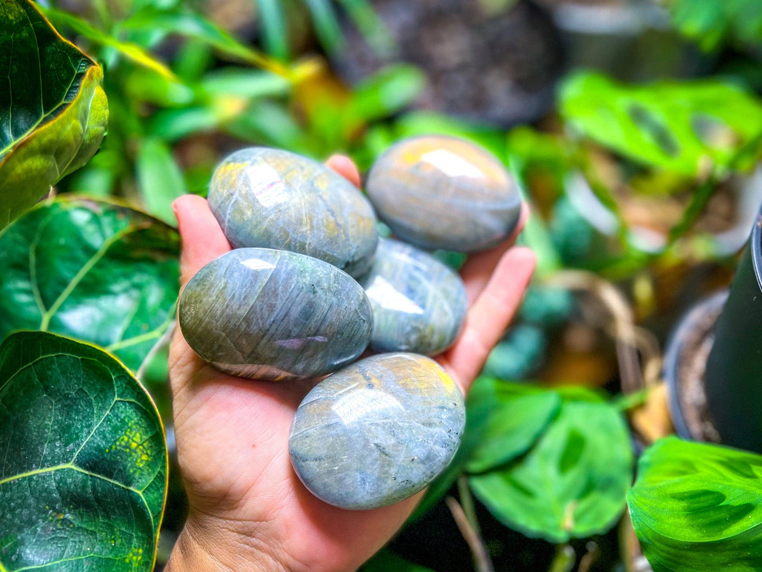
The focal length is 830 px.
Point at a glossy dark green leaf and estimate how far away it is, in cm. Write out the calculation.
Pixel: (565, 476)
Endpoints: (501, 520), (627, 431)
Apparent size = sqrt((627 - 501)^2 + (520 - 431)^2) = 154 px
True size: about 6.7 cm
Depth = focal length * true size / apparent size = 830 * 6.7 / 154 = 36.1 cm
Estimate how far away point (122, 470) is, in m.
0.275
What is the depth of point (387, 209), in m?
0.345
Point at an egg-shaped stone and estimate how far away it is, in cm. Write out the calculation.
Pixel: (275, 314)
Endpoints: (181, 306), (371, 323)
Apparent size = sqrt((371 - 181)^2 + (323 - 306)^2) = 191 px
True size: about 6.6 cm
Depth = focal length * true size / apparent size = 830 * 6.6 / 191 = 28.7 cm
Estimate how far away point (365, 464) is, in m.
0.283
